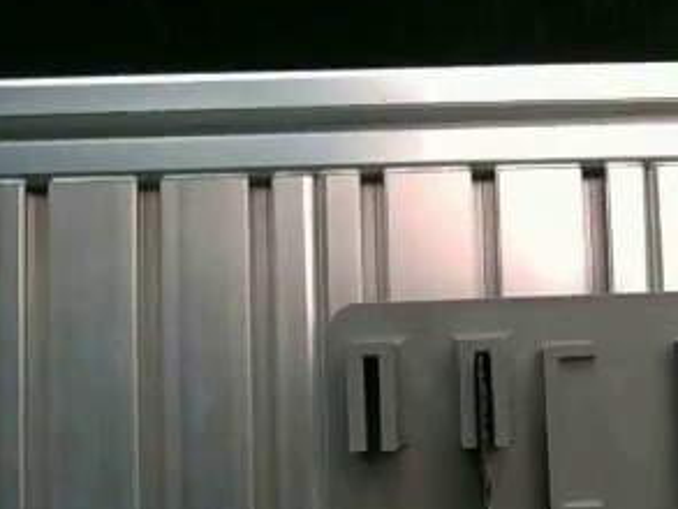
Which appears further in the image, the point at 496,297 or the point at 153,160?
the point at 153,160

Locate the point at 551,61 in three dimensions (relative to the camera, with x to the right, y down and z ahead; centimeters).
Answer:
(26.7, -24.3, 114.1)

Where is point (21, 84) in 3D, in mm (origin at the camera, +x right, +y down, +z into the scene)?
(-110, -60, 351)

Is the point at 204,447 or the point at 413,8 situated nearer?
the point at 204,447

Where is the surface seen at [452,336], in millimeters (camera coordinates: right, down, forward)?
(39, 28, 313)

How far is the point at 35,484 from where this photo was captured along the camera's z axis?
333mm

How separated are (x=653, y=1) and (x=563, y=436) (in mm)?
978

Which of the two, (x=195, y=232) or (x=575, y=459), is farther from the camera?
(x=195, y=232)

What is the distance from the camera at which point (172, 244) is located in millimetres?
338

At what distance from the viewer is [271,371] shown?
0.33 m

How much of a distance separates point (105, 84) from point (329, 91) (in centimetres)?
8.0

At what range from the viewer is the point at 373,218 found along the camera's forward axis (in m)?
0.33

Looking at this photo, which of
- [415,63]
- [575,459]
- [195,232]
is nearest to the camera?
[575,459]

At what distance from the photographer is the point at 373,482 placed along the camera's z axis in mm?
312

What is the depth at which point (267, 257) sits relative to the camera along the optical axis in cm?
33.6

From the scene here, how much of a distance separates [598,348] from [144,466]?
16.2 cm

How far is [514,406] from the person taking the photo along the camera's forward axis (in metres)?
0.31

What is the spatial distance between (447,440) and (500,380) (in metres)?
0.03

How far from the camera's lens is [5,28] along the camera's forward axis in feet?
4.07

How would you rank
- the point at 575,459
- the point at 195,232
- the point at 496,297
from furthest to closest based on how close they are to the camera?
the point at 195,232
the point at 496,297
the point at 575,459

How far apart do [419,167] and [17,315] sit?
0.493 feet

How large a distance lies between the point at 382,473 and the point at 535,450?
53mm

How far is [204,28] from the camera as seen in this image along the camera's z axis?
1.21 metres
